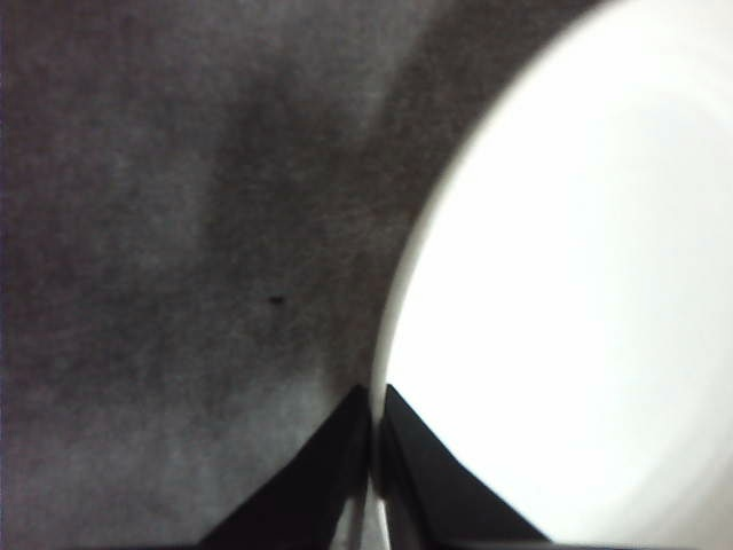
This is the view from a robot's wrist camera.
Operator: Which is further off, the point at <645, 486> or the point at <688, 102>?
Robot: It would be the point at <645, 486>.
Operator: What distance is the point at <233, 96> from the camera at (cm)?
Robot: It's about 11.0 cm away.
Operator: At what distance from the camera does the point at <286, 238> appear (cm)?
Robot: Somewhere near 12.5 cm.
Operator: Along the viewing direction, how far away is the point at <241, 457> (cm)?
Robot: Roughly 13.4 cm.
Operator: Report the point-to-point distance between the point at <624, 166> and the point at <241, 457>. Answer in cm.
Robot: Close to 12.8 cm.
